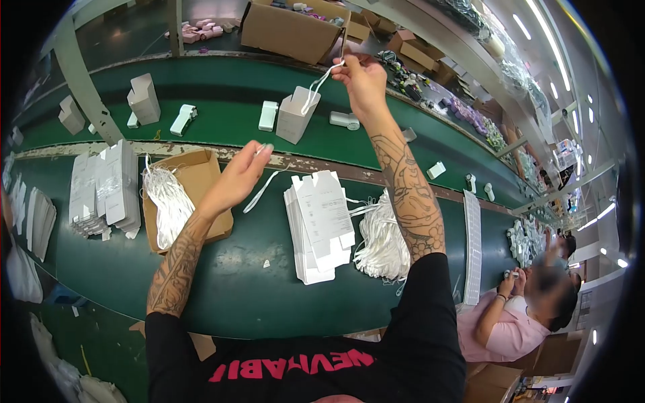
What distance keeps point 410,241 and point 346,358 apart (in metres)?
0.215

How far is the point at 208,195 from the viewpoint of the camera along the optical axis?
291mm

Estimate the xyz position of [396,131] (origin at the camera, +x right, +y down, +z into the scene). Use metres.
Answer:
(0.123, -0.116, 0.289)

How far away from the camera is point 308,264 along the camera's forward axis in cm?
36.8

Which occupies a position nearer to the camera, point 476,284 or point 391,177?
point 391,177

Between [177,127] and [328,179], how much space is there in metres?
0.410

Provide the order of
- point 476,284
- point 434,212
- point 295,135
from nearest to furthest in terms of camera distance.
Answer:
point 434,212, point 295,135, point 476,284

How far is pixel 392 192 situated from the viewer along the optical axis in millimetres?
323

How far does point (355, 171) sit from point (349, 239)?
0.746ft

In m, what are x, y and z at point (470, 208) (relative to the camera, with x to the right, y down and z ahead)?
(0.635, 0.008, 0.686)

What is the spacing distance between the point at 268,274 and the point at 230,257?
0.089 m

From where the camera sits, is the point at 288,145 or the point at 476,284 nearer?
the point at 288,145

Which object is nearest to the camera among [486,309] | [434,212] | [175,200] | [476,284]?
[434,212]

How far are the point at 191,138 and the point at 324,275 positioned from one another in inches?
18.77

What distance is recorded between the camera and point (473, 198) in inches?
28.74

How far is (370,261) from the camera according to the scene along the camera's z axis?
475 millimetres

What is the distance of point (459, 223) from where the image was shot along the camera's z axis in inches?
25.67

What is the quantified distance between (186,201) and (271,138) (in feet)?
0.885

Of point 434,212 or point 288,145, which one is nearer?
point 434,212

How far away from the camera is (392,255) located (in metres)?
0.466

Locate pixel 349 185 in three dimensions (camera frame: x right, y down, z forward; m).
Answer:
(0.086, -0.055, 0.544)

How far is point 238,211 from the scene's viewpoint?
1.420 feet

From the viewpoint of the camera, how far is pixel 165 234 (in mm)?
350
